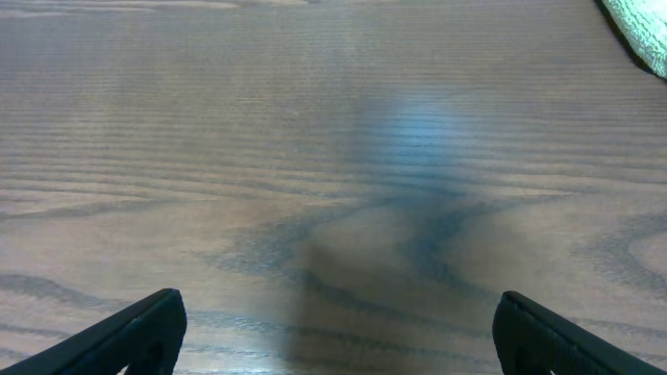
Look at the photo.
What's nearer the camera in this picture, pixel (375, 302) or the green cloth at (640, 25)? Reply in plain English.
Pixel (375, 302), by the look of it.
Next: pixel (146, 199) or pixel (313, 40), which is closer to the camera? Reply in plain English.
Pixel (146, 199) is the nearer one.
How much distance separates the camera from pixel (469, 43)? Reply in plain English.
260 mm, roughly.
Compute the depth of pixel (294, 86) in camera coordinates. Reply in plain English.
It's 253 mm away.
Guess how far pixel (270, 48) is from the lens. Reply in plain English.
It's about 270 mm away.
